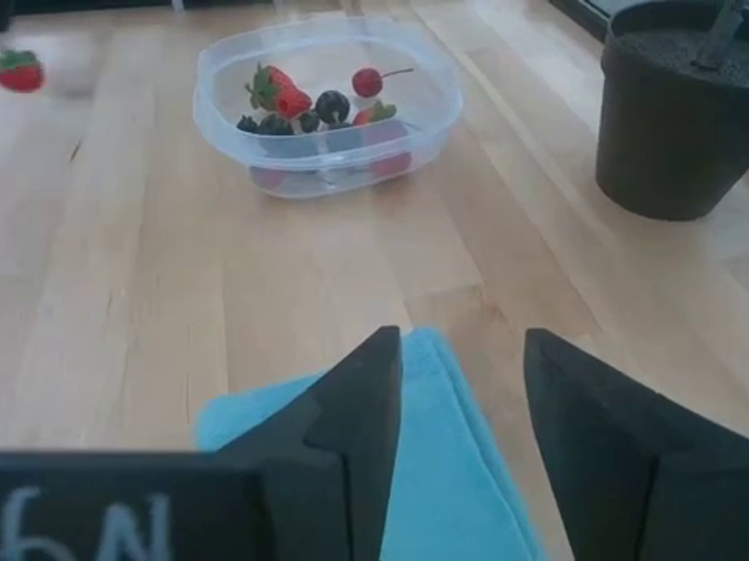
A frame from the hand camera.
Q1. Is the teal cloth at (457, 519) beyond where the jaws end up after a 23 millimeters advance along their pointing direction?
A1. yes

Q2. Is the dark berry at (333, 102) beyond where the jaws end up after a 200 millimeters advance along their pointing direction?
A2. yes

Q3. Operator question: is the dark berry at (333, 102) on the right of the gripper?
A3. no

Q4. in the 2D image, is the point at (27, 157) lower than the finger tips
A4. no

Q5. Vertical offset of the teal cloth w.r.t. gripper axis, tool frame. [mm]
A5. 81 millimeters down

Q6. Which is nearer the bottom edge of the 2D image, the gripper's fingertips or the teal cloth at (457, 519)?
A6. the teal cloth at (457, 519)

